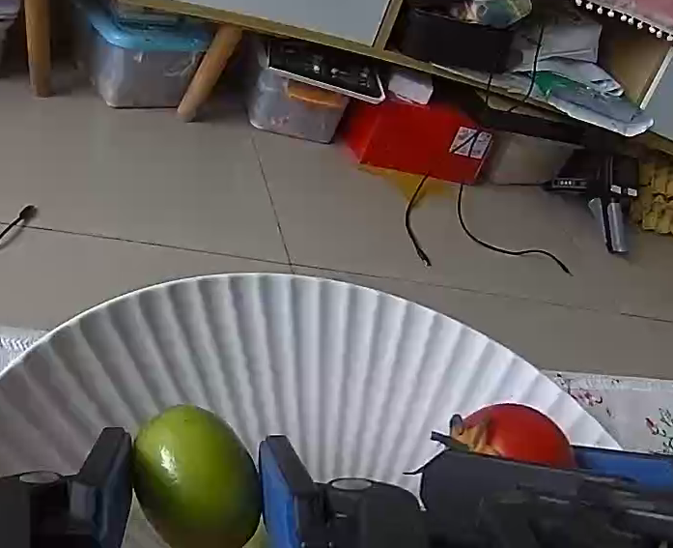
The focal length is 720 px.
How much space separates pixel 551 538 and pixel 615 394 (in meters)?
0.242

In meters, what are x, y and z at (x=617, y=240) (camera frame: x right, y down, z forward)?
(0.518, -0.061, 1.247)

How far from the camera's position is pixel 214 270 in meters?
0.816

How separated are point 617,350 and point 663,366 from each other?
0.340 feet

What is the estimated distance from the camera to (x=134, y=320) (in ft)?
0.602

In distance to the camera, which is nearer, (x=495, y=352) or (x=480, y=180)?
(x=495, y=352)

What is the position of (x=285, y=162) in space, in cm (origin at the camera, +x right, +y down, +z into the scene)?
(-7.4, -16.4, 105.5)

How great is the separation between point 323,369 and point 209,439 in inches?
3.16

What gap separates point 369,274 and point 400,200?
0.707ft

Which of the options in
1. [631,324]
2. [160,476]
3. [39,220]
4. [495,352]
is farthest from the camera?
[631,324]

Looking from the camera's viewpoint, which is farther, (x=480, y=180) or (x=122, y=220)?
(x=480, y=180)

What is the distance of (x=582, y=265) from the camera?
3.892 ft

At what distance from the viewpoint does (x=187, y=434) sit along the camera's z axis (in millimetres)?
135

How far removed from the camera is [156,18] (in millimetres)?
974

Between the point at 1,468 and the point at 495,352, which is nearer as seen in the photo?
the point at 1,468

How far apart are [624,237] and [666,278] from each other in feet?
0.470

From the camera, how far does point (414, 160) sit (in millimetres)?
1157

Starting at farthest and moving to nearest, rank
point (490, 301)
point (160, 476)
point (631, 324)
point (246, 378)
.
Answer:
point (631, 324) > point (490, 301) > point (246, 378) > point (160, 476)

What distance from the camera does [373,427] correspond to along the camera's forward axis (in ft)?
0.694

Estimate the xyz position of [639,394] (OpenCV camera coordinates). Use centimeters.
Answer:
(14.6, 5.5, 31.8)

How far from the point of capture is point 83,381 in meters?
0.166

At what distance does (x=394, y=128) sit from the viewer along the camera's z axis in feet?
3.644
